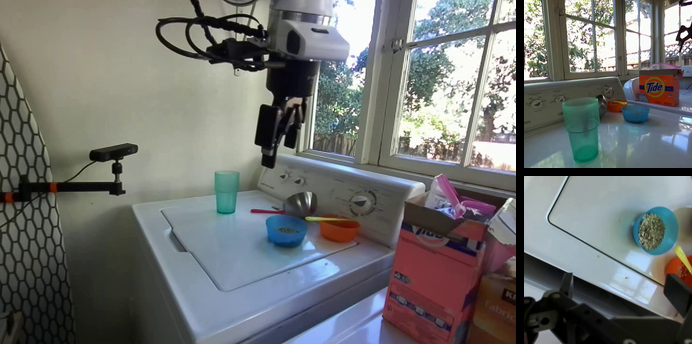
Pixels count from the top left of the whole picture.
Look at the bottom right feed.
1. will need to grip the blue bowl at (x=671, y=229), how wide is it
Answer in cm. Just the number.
12.6
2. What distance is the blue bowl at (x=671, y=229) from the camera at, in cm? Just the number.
45.6
